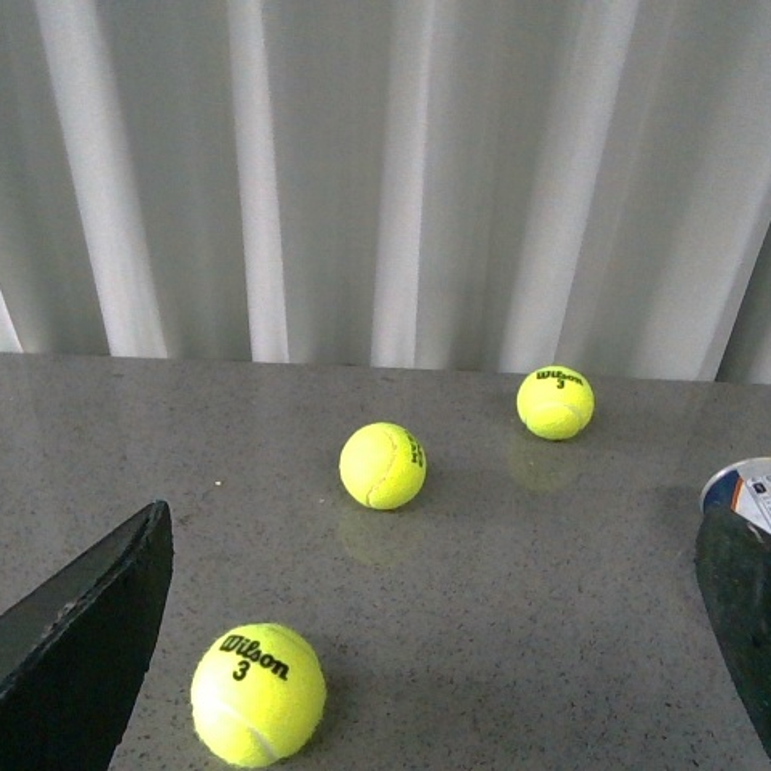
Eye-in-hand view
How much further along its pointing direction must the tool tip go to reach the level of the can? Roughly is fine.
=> Roughly 24 cm.
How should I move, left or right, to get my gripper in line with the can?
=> Hmm, right.
